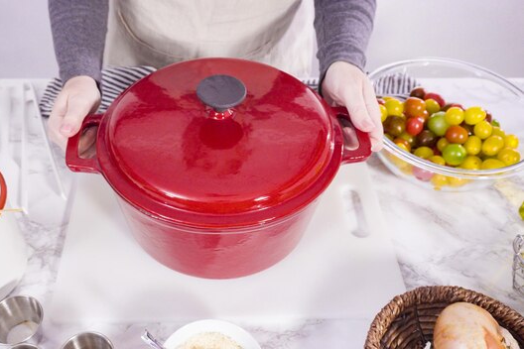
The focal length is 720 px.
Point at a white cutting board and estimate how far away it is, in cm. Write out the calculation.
Pixel: (253, 297)
Opposite edges: (60, 274), (396, 262)
Size in the image = √((396 - 60)² + (274 - 262)²) = 336 px
True size ≈ 39.1 cm
Distance from the camera = focal length × true size / size in the image = 720 × 39.1 / 336 = 83.8 cm
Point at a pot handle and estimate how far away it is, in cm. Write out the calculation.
Pixel: (74, 149)
Opposite edges: (77, 172), (88, 114)
Size in the image = √((88 - 77)² + (172 - 114)²) = 59 px
True size ≈ 6.3 cm
Distance from the camera = focal length × true size / size in the image = 720 × 6.3 / 59 = 76.9 cm
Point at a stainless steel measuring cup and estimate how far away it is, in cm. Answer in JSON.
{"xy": [16, 321], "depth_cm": 80.4}
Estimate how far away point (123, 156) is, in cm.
74.7
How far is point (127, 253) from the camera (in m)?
0.86
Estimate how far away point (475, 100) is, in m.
1.05
